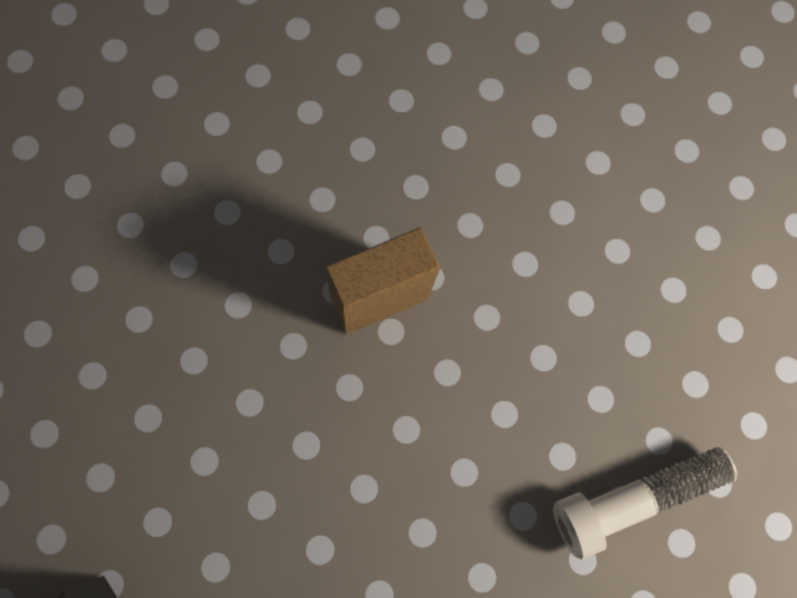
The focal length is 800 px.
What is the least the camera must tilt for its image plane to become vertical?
78 degrees
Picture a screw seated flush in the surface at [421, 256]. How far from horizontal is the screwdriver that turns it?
90 degrees
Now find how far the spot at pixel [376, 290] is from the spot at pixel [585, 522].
0.158 m
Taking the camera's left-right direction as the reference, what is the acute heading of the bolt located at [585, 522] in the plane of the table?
22 degrees
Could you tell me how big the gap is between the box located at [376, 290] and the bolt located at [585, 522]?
0.128 m
